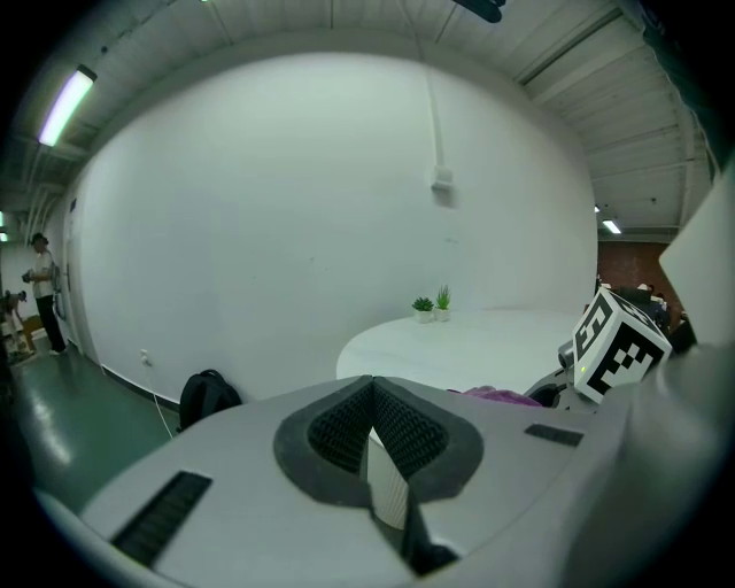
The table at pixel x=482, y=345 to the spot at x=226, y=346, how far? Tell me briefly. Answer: Roughly 101.7 centimeters in a straight line.
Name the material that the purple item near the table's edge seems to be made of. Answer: Fabric
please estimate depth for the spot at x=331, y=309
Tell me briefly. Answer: Around 68.5 centimeters.
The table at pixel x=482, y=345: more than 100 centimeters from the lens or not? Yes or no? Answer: No
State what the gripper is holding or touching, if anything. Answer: Nothing clearly held; its jaws look empty
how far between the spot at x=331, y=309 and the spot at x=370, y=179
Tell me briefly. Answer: Somewhere around 54.7 centimeters.
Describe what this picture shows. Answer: A fisheye view past a gripper's dark jaws shows a round white table with two small potted plants against a white wall, with a cube bearing black-and-white markers on the right and a person standing in the background on the left.
